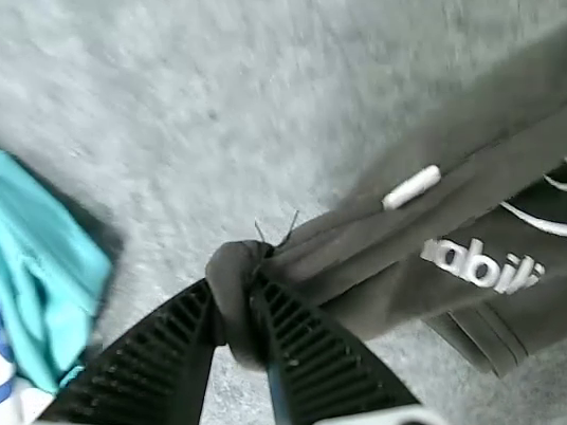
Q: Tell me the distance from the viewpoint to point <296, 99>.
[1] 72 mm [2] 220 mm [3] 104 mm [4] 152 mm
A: 2
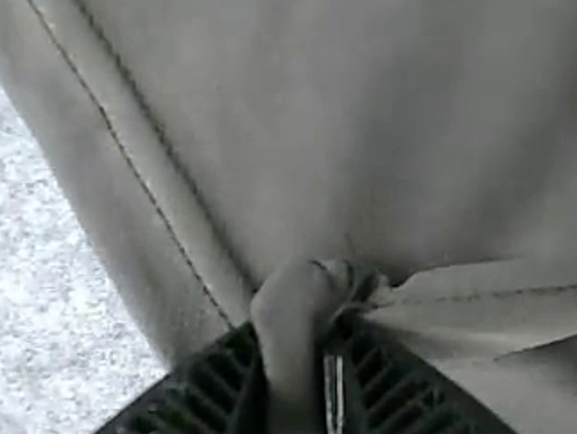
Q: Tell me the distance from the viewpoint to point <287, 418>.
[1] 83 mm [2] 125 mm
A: 2
